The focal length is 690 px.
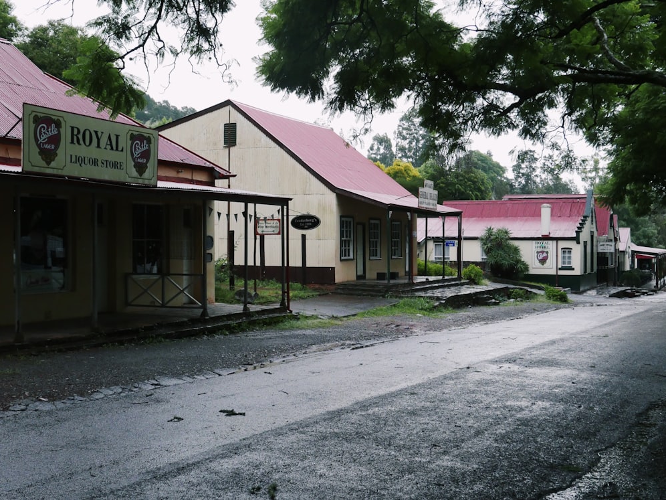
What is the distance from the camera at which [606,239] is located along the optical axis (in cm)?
4776

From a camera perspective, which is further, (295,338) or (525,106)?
(295,338)

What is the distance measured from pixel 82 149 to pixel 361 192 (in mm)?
14388

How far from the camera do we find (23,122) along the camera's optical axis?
417 inches

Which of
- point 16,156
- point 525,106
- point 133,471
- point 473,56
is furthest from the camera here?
point 16,156

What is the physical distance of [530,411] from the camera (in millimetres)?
7213

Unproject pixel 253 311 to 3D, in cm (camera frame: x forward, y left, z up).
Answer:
(1560, 179, -139)

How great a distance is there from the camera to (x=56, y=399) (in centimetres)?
795

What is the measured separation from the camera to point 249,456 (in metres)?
5.56

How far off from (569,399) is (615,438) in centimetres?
148

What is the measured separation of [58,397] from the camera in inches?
318

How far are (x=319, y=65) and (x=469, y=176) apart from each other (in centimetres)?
5185

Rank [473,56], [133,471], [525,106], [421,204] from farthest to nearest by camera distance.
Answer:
1. [421,204]
2. [525,106]
3. [473,56]
4. [133,471]

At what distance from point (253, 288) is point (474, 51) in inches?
540

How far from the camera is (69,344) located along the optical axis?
1125 cm

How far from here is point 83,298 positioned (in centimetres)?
1405

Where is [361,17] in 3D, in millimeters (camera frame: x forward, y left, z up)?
(8007, -330, 2698)

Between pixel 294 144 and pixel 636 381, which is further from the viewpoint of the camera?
pixel 294 144

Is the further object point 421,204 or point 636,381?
point 421,204

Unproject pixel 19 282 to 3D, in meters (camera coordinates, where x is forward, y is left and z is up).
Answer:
(10.64, 4.83, -0.50)

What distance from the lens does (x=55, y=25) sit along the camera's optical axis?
26323 millimetres

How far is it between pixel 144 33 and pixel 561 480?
6.47 metres

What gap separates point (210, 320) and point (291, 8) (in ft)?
26.6
